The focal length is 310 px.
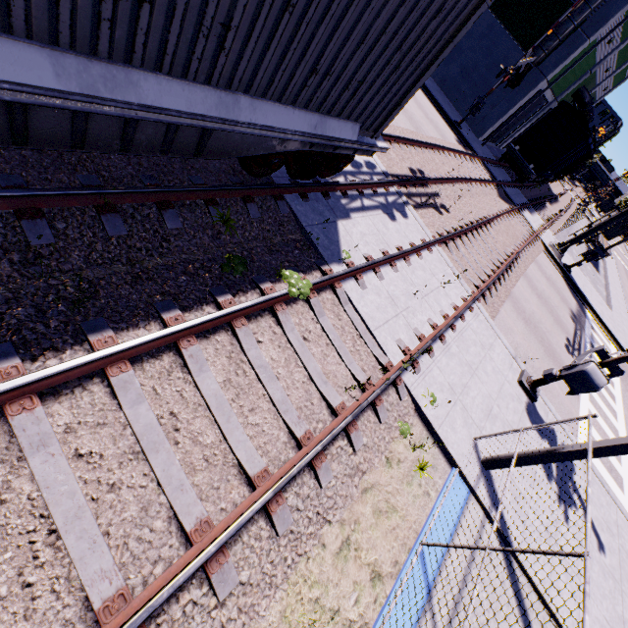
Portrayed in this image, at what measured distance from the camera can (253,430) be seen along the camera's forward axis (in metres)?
3.86

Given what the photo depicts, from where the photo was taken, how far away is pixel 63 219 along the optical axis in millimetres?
3693

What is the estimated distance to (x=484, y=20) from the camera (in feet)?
73.6

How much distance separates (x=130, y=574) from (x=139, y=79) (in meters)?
4.48

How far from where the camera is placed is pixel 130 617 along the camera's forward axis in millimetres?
2367

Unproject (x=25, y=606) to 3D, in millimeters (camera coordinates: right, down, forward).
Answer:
(-2110, 2139, 2293)

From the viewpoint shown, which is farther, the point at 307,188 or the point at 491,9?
the point at 491,9

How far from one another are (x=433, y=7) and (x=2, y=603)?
25.3ft

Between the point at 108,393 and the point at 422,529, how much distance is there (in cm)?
468

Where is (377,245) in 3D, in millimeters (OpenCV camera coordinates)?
(1538, -1658, 7633)

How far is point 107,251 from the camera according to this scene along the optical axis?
389cm

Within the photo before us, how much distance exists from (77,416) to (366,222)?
22.6 ft

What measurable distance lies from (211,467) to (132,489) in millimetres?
746

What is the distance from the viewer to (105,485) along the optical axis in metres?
2.86

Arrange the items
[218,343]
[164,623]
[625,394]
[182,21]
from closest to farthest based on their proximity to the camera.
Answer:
[164,623], [182,21], [218,343], [625,394]

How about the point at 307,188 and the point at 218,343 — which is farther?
the point at 307,188

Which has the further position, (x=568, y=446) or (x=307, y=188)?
(x=307, y=188)

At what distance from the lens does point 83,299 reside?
315 centimetres

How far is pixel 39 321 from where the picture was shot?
10.3 feet

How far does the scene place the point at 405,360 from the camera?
17.9 feet

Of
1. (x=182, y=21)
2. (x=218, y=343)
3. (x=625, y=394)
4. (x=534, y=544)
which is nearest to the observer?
(x=182, y=21)

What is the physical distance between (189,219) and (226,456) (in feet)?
11.2

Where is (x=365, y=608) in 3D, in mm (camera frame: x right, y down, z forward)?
(614, 3512, 3740)
